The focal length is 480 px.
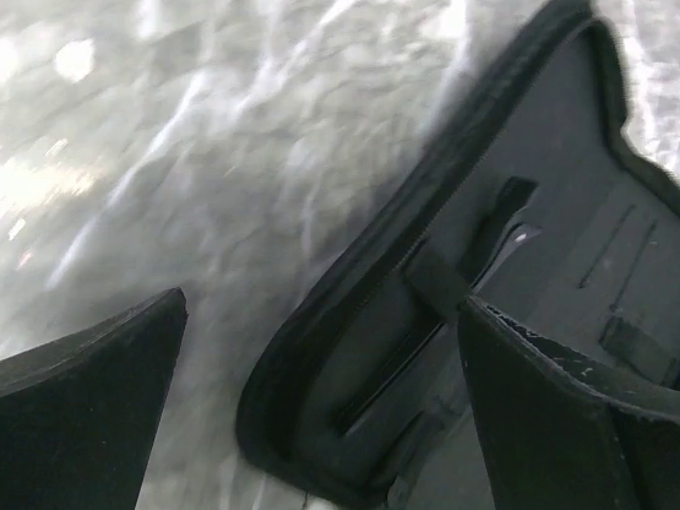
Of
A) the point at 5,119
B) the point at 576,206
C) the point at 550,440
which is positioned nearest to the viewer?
the point at 550,440

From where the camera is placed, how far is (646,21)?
247 millimetres

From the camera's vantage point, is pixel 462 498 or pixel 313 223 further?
pixel 462 498

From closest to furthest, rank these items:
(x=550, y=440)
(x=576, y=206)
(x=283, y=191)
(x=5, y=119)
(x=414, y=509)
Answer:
(x=550, y=440) → (x=5, y=119) → (x=283, y=191) → (x=414, y=509) → (x=576, y=206)

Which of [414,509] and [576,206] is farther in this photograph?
[576,206]

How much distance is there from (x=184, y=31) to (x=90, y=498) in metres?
0.14

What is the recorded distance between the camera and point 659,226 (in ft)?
0.83

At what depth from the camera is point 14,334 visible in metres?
0.14

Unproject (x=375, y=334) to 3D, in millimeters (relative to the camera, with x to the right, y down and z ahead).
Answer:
(14, 30, 183)

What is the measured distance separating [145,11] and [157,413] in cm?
12.2

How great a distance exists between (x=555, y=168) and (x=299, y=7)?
0.13 metres

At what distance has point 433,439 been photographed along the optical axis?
19.8 cm

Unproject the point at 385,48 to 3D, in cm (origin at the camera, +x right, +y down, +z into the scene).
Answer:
(1.8, -8.1, 18.6)

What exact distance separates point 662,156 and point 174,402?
274 mm

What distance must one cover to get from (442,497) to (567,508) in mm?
137

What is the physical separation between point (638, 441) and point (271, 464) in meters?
0.14

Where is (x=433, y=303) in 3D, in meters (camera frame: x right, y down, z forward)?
(0.036, 0.019, 0.188)

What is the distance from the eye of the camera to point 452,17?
19.8 cm

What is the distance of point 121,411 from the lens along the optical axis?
0.11 meters

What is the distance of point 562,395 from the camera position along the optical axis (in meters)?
0.08

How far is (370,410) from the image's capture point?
186mm

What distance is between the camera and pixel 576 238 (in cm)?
22.8
